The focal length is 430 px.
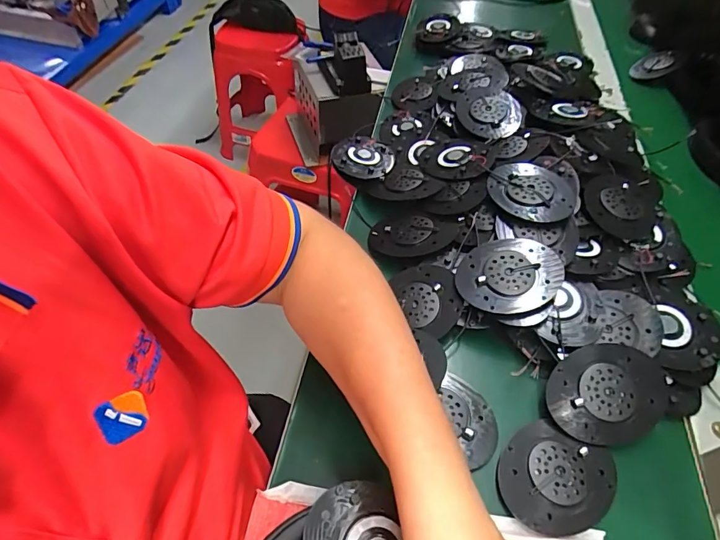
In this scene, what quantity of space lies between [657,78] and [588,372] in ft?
1.943

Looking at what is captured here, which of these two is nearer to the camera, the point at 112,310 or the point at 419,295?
the point at 112,310

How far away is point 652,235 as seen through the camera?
40.7 centimetres

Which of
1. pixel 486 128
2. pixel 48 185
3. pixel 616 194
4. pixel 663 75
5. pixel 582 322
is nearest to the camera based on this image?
pixel 48 185

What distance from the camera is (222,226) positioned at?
25.0 cm

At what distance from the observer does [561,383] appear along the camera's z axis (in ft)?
1.071

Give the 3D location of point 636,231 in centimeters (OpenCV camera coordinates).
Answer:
(26.0, -3.6, 40.7)

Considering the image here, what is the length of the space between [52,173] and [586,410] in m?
0.359

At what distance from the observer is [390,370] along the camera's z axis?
23.6cm

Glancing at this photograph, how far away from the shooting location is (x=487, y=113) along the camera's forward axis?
0.484m

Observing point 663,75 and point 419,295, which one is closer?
point 419,295

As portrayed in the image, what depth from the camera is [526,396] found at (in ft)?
1.141

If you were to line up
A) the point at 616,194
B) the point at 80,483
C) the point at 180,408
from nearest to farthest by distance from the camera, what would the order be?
the point at 80,483 → the point at 180,408 → the point at 616,194

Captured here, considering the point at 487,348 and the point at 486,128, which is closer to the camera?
the point at 487,348

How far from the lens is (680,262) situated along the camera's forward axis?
405 millimetres

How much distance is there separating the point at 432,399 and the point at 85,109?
22.9 cm

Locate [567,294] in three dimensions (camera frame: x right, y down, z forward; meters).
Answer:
(0.173, 0.020, 0.361)

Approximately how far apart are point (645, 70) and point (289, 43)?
3.058ft

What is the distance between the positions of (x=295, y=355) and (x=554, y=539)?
1.204ft

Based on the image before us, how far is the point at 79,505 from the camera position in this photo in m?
0.219

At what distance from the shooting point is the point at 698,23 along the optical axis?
29.15 inches

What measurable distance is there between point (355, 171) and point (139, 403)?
0.312 m

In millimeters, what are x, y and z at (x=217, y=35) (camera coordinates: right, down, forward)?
(-426, -699, 1292)
